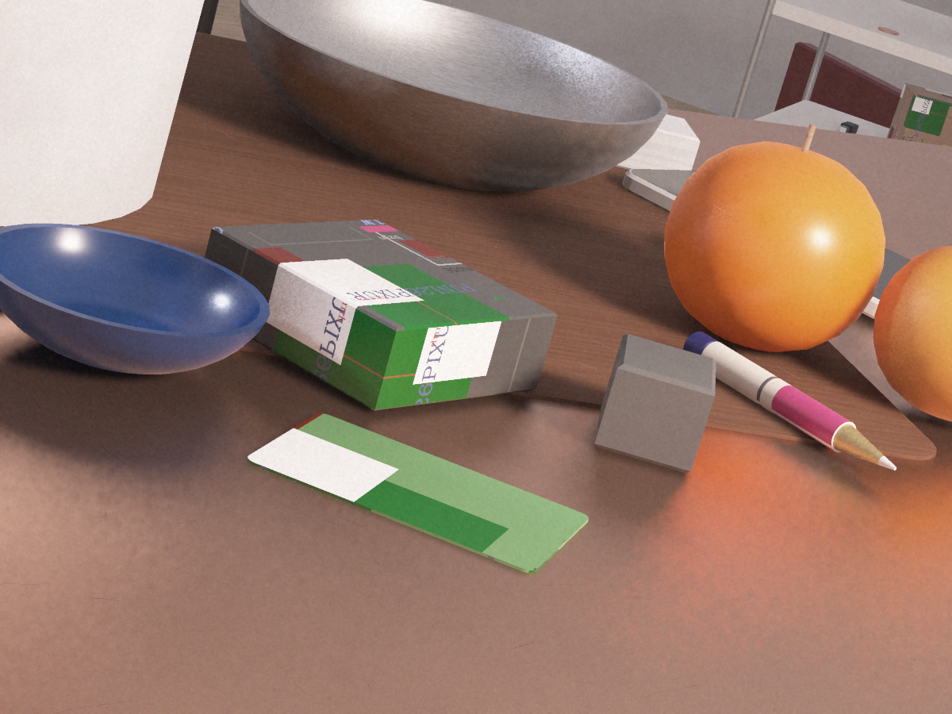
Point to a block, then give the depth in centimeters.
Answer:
(657, 403), 76.1 centimeters

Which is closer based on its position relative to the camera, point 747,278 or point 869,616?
point 869,616

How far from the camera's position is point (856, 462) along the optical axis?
82.2cm

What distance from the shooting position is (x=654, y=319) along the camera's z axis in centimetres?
91.1

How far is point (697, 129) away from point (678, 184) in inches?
6.80

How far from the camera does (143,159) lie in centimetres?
85.5

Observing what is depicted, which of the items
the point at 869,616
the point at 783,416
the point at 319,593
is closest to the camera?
the point at 319,593

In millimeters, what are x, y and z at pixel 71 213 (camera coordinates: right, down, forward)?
(-134, -47, 828)

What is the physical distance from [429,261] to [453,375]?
58 millimetres

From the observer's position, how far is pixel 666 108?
103.2 cm

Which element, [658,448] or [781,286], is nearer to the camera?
[658,448]

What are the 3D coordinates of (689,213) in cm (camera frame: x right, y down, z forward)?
(7.6, -5.1, 88.6)

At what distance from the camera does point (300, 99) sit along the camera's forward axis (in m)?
0.98

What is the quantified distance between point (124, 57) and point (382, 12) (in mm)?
304

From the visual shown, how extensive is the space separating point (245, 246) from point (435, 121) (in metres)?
0.20

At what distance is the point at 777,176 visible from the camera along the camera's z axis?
875 millimetres

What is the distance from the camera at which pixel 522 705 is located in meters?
0.59

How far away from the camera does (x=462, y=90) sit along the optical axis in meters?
1.11
